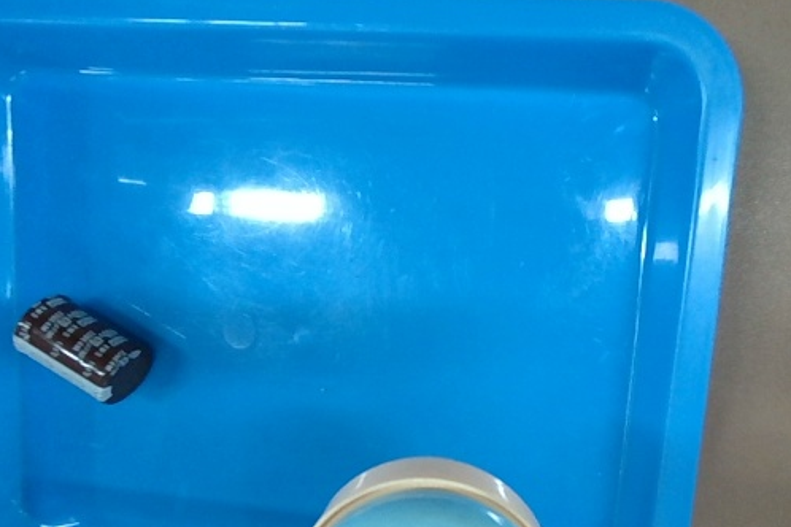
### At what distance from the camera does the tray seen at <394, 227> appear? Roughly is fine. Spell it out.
twenty-six centimetres

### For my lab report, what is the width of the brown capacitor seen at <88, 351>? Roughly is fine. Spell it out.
three centimetres

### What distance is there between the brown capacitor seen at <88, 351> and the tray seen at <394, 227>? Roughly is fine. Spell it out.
fourteen centimetres

